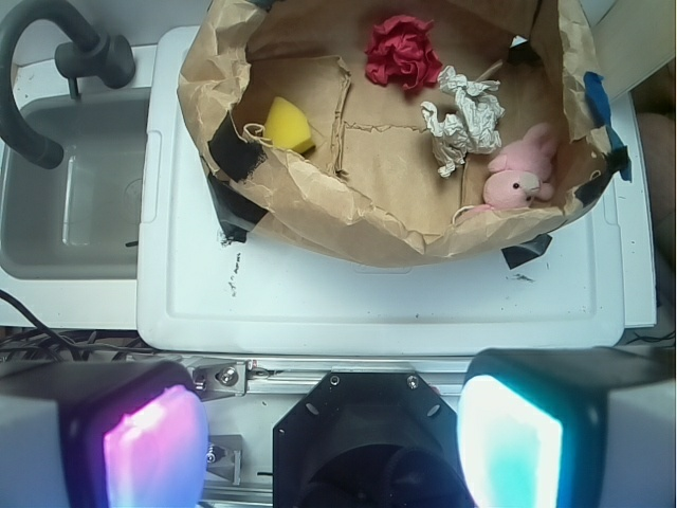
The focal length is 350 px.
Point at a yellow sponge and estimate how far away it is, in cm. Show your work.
Location: (289, 124)
Edges: (267, 118), (312, 136)
Size in pixels = √((312 − 267)² + (136 − 118)²) = 48 px
True size ≈ 3.7 cm
Distance from the camera = focal length × true size ÷ size in pixels = 350 × 3.7 ÷ 48 = 27.0 cm
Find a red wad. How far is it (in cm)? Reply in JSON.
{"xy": [404, 52], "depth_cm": 25.8}
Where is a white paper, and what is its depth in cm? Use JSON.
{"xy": [467, 118], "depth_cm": 24.7}
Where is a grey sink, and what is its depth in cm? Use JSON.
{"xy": [62, 201], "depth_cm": 34.9}
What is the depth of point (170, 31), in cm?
31.7
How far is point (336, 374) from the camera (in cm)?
27.9
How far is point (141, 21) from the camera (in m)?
0.30
